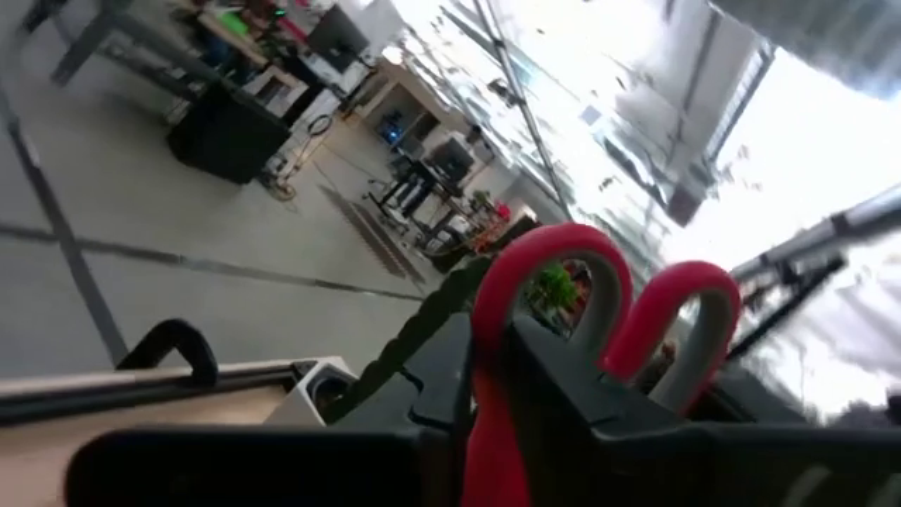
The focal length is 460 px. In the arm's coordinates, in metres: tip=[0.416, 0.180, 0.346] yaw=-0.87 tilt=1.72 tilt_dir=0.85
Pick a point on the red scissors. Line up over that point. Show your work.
Red scissors: at (621, 328)
Going straight down, the gripper lands at: (495, 336)
Error right in the picture ≈ 0.023 m
Error up in the picture ≈ 0.005 m
Picture right, in the arm's axes = (cos(yaw), sin(yaw)) = (cos(-0.87), sin(-0.87)) = (0.645, -0.764)
Picture up, in the arm's axes = (-sin(yaw), cos(yaw)) = (0.764, 0.645)
Move = error right · picture right + error up · picture up = 0.023 · (0.645, -0.764) + 0.005 · (0.764, 0.645) = (0.019, -0.014) m
Goal = tip + move = (0.416, 0.180) + (0.019, -0.014) = (0.435, 0.166) m
Distance to move = √(0.019² + (-0.014)²) = 0.024 m
Already lined up (within 0.02 m)? 0.024 ≥ 0.02, so no
